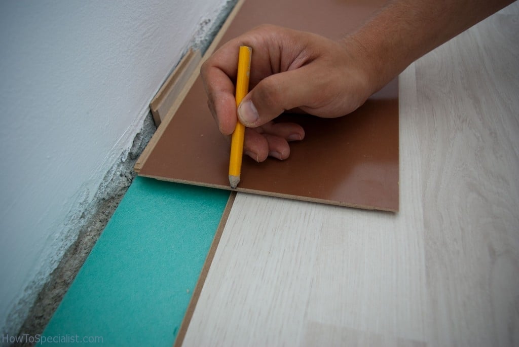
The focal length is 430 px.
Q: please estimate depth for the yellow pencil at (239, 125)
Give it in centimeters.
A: 30.9 centimeters
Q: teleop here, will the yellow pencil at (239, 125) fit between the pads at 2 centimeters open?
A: yep
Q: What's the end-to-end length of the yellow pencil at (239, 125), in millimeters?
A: 103 millimeters
